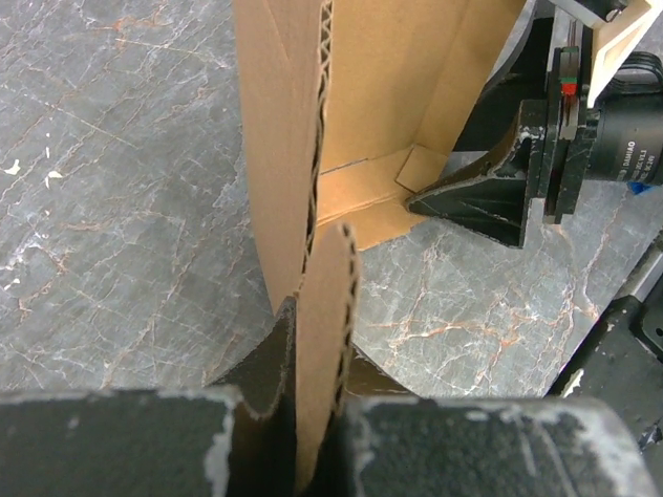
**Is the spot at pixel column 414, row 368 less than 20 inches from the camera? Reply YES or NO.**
YES

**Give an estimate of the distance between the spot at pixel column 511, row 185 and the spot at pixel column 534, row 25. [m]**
about 0.087 metres

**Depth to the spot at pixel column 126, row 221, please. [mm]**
about 286 millimetres

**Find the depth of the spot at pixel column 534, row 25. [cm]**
about 25.1 centimetres

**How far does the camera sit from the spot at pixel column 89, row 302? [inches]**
about 10.5 inches

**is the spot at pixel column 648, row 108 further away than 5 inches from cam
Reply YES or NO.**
YES

